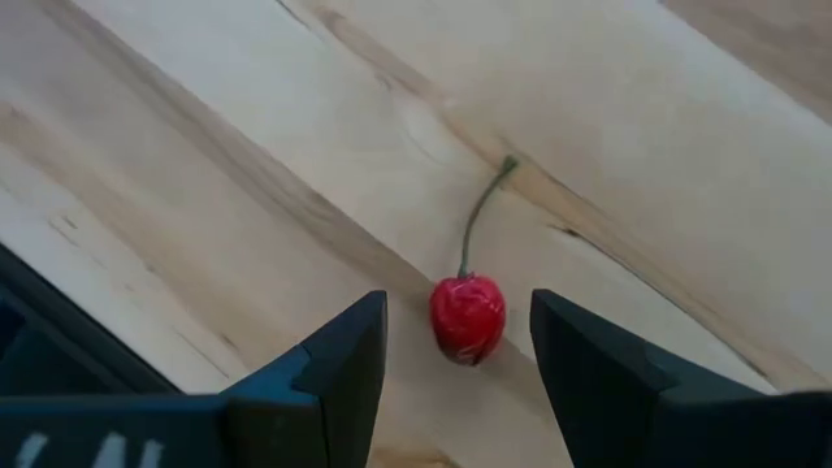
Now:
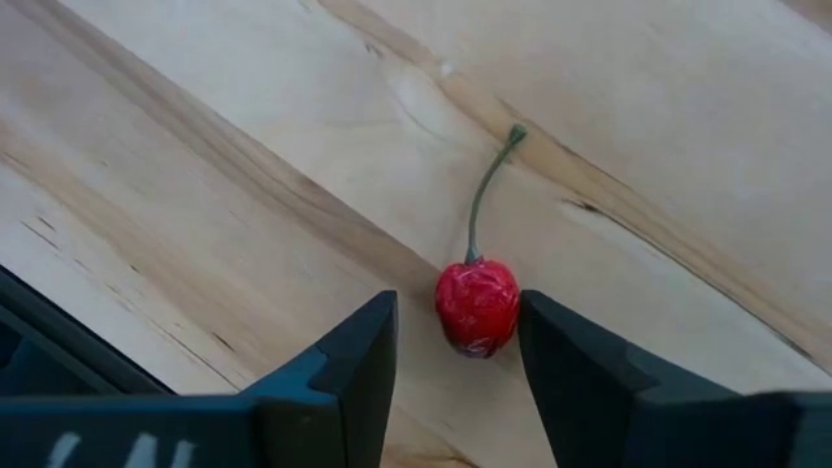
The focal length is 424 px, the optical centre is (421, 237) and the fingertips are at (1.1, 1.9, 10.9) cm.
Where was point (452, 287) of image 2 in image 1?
[445, 299]
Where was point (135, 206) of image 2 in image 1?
[155, 210]
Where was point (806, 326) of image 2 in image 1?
[761, 347]
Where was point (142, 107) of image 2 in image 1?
[165, 117]
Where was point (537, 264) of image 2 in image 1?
[522, 281]
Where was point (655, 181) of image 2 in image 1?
[631, 211]
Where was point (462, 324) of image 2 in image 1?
[452, 332]
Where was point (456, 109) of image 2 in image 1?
[457, 139]
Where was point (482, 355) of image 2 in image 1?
[470, 362]
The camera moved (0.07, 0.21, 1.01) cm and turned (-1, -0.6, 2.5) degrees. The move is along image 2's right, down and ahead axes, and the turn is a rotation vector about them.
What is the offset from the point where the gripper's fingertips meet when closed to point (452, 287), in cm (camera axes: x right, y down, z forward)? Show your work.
Same point in image 1: (445, 299)
Lens distortion: small
With the camera's turn undone = (445, 299) rotated by (1, 0.6, -2.5) degrees = (452, 290)
Disparity in y = 290 - 287 = 3 px, too small to triangulate
Depth by eye ≈ 10.3 cm
Right of the camera = (x - centre x) · depth / focal length = (452 - 421) · 10.3 / 424 = 0.8 cm
Down from the camera = (y - centre y) · depth / focal length = (287 - 237) · 10.3 / 424 = 1.2 cm
Offset = (right, down, depth) - fingertips = (0.8, 1.2, 10.3) - (1.1, 1.9, 10.9) = (-0.3, -0.7, -0.6) cm
Would closing now pinch that exact spot? yes
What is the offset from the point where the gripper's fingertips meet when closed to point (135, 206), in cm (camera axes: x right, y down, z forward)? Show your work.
Same point in image 1: (155, 210)
Lens distortion: small
With the camera's turn undone = (155, 210) rotated by (1, 0.6, -2.5) degrees = (160, 214)
Disparity in x = 160 - 135 = 25 px
Pixels from centre = 160 - 421 = -261 px
Depth = (focal length · move right - pixels from centre · move ahead) / disparity = (424 · 0.07 - (-261) · 1.01) / 25 = (29.68 - (-263.61)) / 25 = 293.29 / 25 = 11.7 cm
Right of the camera = (x - centre x) · depth / focal length = (135 - 421) · 11.7 / 424 = -7.9 cm
Down from the camera = (y - centre y) · depth / focal length = (206 - 237) · 11.7 / 424 = -0.9 cm
Offset = (right, down, depth) - fingertips = (-7.9, -0.9, 11.7) - (1.1, 1.9, 10.9) = (-9.0, -2.8, 0.8) cm
Would closing now pinch that exact spot? no
